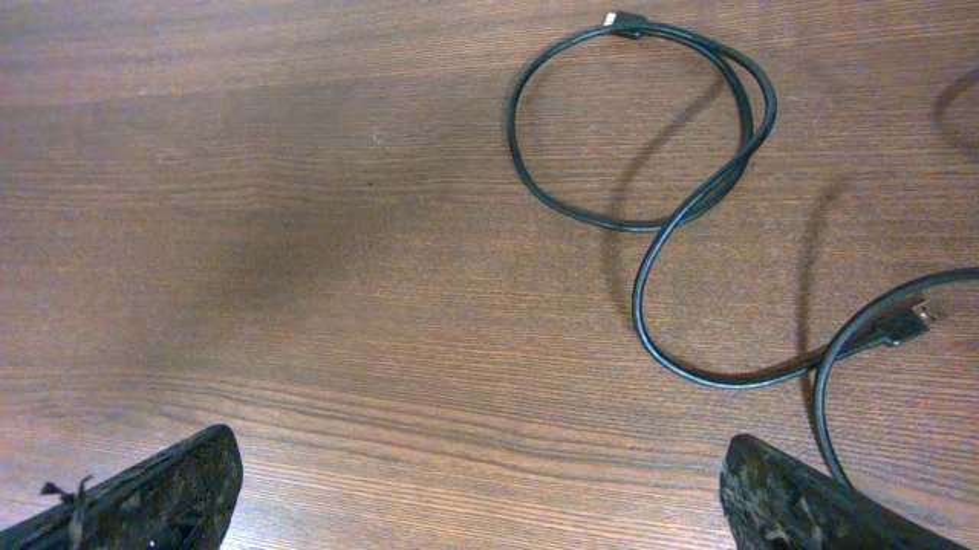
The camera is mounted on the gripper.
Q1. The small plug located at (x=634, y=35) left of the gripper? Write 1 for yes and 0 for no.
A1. 0

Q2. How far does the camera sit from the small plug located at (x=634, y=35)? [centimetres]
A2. 33.9 centimeters

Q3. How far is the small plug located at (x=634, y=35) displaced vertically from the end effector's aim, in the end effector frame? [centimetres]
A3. 8.0 centimeters up

